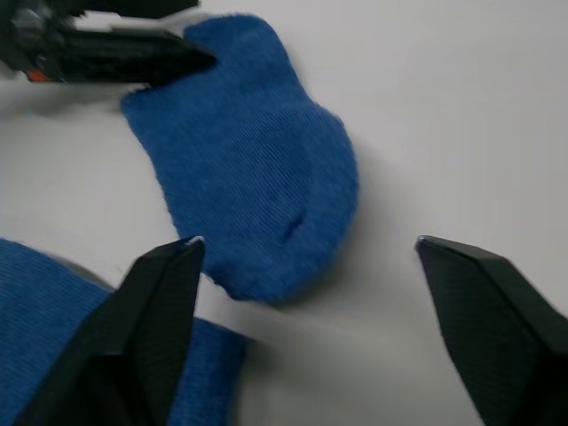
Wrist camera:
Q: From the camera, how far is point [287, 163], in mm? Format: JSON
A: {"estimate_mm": 129}
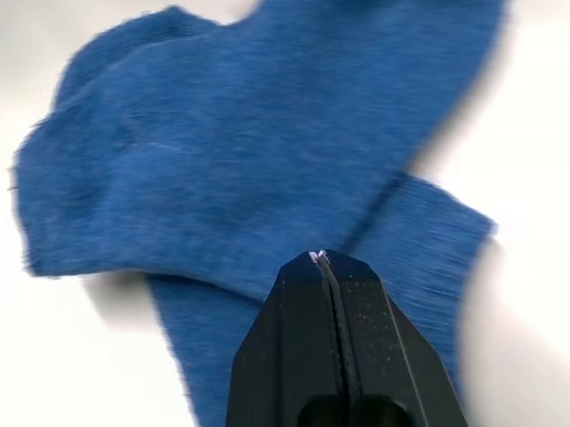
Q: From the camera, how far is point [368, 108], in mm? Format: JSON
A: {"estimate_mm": 128}
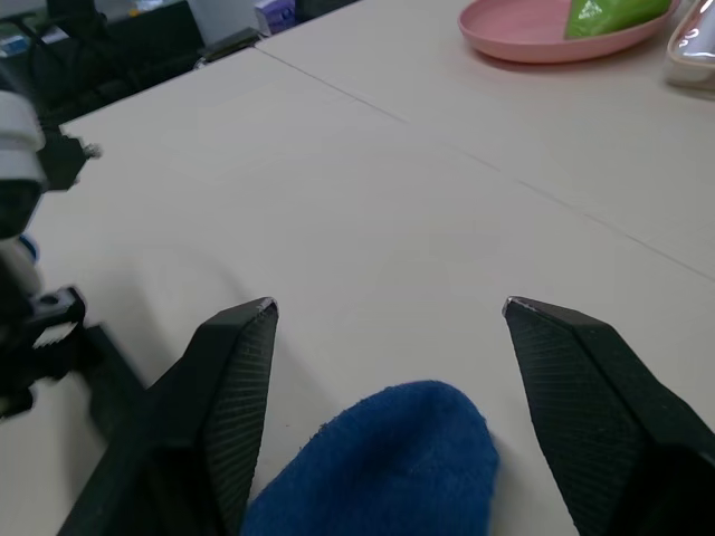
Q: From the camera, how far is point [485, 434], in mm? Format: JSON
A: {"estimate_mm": 157}
